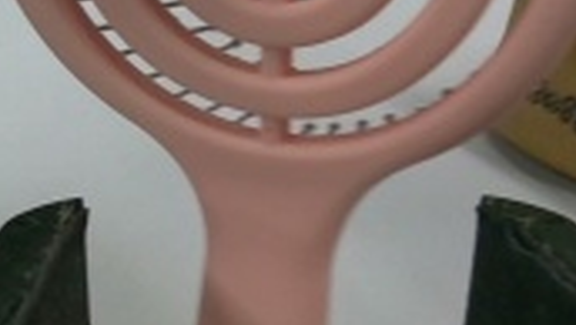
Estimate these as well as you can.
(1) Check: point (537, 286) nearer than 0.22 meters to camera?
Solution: Yes
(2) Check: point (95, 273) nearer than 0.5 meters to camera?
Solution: Yes
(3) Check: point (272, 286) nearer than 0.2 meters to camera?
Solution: Yes
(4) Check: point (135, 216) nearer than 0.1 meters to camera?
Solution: No
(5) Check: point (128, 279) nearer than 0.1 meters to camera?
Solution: No
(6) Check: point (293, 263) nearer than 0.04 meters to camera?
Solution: No
